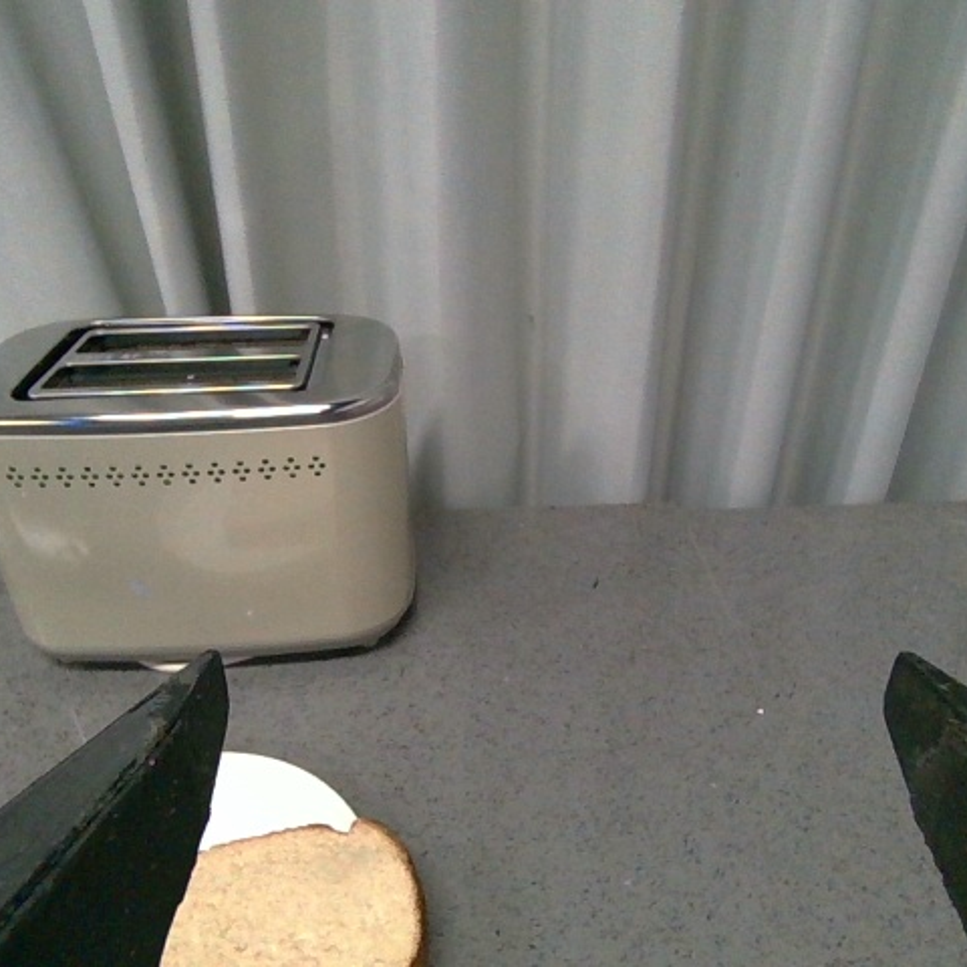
To line the toaster up with the gripper, the robot's other arm would have to move it in this image to the right.
The answer for where the toaster is vertically in the image relative to the bread is up.
Compared with the jaws, the bread is further to the left in the image.
